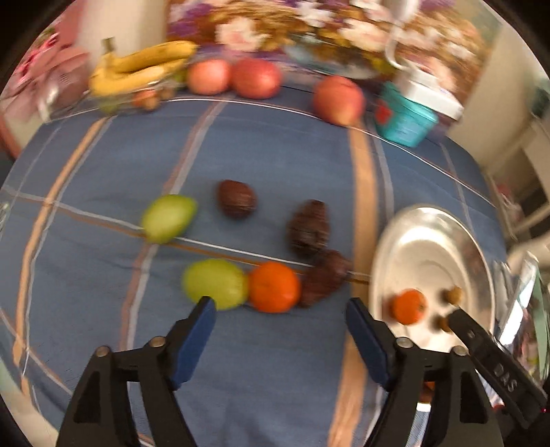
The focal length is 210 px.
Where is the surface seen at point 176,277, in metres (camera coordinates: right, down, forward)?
(-0.087, 0.031, 0.164)

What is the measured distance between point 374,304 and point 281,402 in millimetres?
111

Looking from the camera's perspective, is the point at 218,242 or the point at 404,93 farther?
the point at 404,93

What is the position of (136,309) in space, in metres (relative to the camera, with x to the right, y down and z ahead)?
(-0.123, 0.060, 0.148)

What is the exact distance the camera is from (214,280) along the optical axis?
0.457ft

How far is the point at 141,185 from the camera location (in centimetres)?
19.0

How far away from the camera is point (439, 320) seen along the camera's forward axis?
182 mm

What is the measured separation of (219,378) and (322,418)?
98 mm

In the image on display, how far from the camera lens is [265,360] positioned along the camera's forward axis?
0.151m

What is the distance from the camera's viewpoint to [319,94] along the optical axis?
0.764ft

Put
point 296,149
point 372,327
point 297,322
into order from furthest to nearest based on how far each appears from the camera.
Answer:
point 296,149
point 297,322
point 372,327

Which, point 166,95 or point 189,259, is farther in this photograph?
point 166,95

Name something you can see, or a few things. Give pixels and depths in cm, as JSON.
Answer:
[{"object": "tangerine", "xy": [273, 291], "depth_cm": 14.6}, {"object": "green fruit", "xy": [216, 287], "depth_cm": 13.8}, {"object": "blue checked cloth", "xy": [261, 371], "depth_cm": 14.7}, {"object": "dark wrinkled date", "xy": [325, 277], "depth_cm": 15.9}]

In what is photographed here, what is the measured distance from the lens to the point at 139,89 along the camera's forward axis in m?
0.196

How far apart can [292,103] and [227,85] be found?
0.106m

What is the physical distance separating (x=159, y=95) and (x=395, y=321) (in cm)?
43.1

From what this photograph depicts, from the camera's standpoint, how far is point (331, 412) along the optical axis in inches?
5.40

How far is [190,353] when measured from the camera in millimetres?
71
